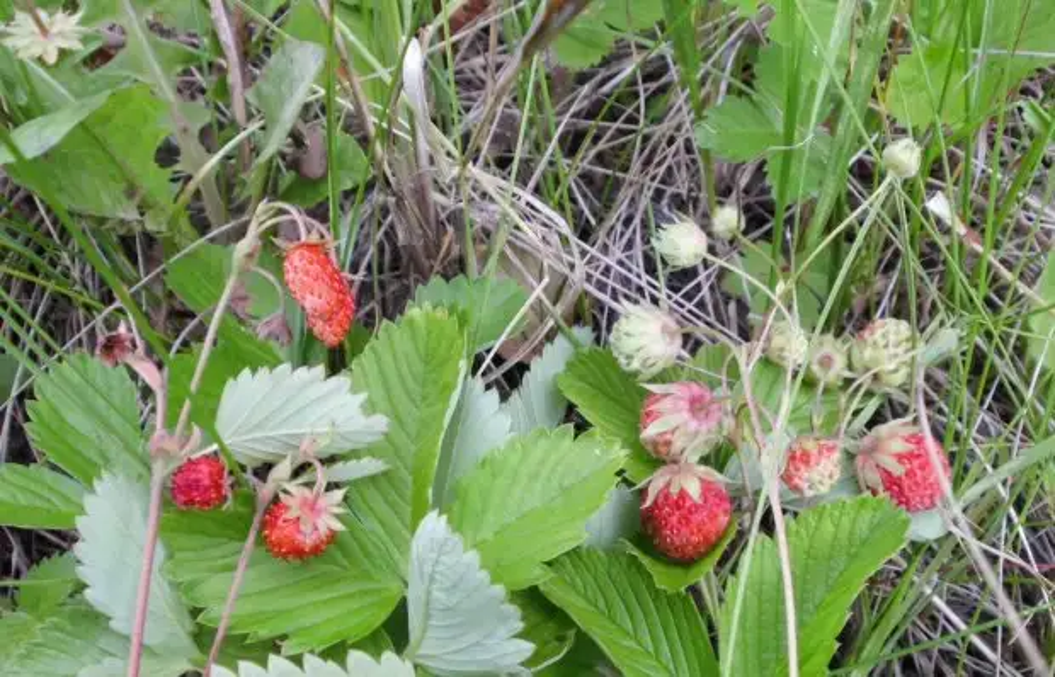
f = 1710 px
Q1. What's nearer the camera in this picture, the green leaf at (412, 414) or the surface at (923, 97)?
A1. The green leaf at (412, 414)

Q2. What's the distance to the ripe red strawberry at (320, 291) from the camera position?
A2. 27.4 centimetres

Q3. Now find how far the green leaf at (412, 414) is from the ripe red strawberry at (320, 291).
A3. 2.6 centimetres

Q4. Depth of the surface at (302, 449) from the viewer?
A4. 25.4 centimetres

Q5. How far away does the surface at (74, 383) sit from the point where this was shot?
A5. 27.7 centimetres

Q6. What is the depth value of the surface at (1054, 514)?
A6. 30.4 centimetres

